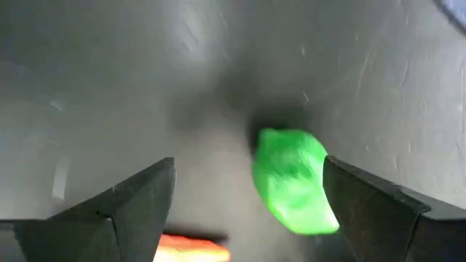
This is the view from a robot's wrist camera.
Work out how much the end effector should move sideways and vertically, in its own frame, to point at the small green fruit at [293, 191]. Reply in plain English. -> Aligning the claw with the small green fruit at [293, 191] in the gripper frame takes 2.3 cm to the right and 2.2 cm down.
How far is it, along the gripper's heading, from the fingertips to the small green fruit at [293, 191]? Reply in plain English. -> In the pointing direction, the distance still to close between the jaws and the small green fruit at [293, 191] is 1.4 cm.
